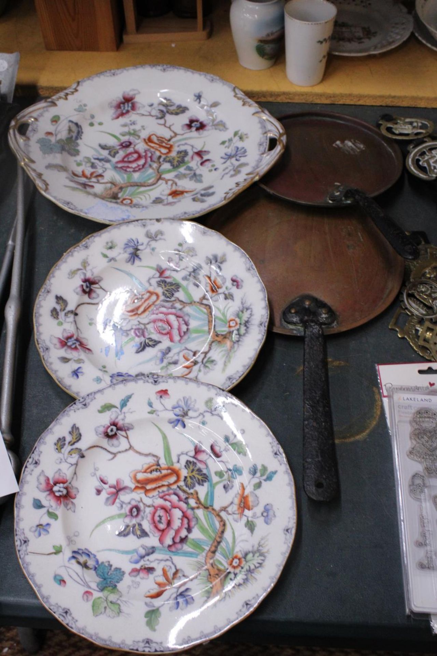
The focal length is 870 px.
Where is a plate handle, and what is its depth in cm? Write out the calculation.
Pixel: (22, 138)
Edges: (28, 107), (38, 188)
Apparent span = sqrt((38 - 28)**2 + (188 - 107)**2) = 82 px
True span ~ 9.0 cm
Depth = focal length * true span / apparent span = 870 * 9.0 / 82 = 95.5 cm
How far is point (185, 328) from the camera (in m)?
0.844
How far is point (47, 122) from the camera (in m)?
0.992
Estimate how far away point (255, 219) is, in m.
0.932
